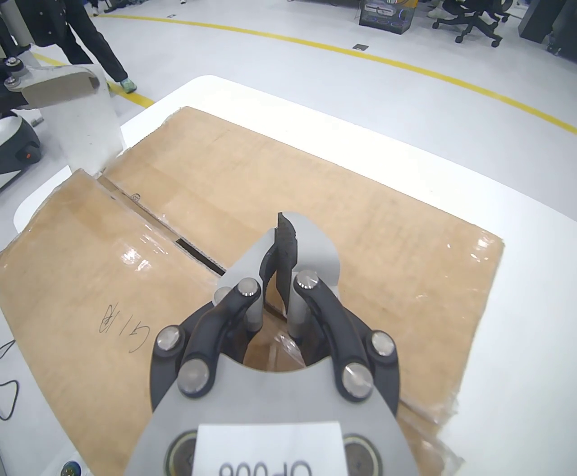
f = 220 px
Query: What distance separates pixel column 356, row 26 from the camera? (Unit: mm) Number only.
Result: 2112
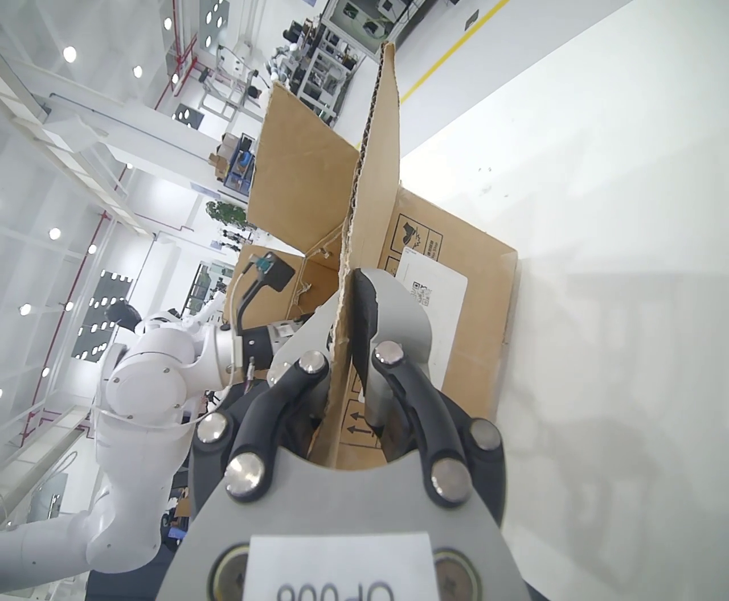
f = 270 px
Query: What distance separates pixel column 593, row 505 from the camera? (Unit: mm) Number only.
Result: 179
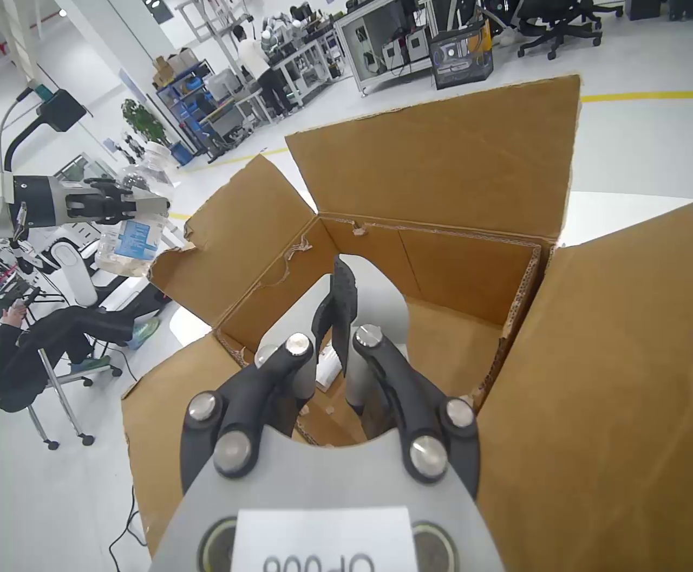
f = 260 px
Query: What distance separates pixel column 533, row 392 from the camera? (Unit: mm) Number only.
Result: 139
